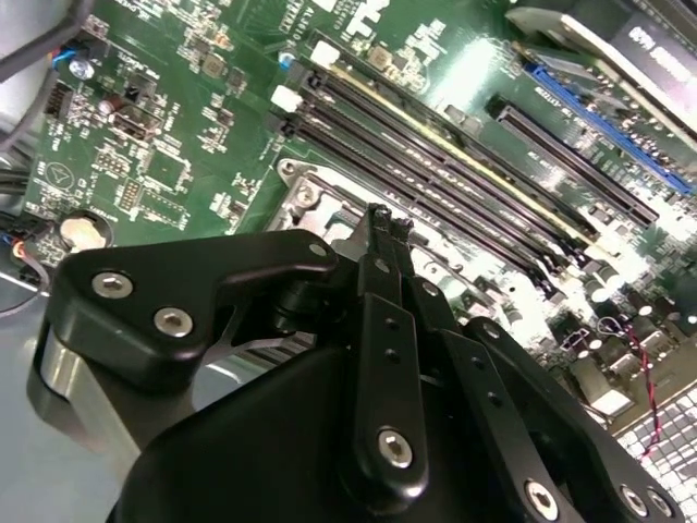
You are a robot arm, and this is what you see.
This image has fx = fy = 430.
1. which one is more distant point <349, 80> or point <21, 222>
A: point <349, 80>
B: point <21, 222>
B
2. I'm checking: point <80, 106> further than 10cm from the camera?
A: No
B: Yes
B
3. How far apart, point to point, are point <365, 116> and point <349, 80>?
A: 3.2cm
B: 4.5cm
A
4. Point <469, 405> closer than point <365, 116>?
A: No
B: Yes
B
